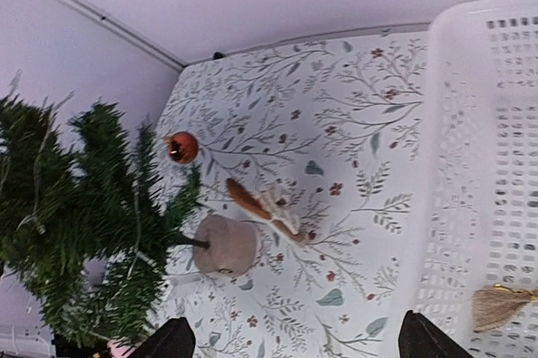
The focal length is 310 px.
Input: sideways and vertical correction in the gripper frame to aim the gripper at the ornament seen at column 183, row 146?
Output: left 5.9 in / down 2.0 in
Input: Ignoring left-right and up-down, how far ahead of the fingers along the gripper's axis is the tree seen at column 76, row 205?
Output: 4.5 in
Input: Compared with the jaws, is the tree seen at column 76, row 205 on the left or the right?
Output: left
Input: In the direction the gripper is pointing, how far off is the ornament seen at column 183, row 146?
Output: 13.1 in
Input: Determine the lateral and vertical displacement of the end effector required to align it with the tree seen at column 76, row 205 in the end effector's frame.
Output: left 6.7 in / down 0.8 in
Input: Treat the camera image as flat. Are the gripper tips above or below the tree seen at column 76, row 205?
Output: below
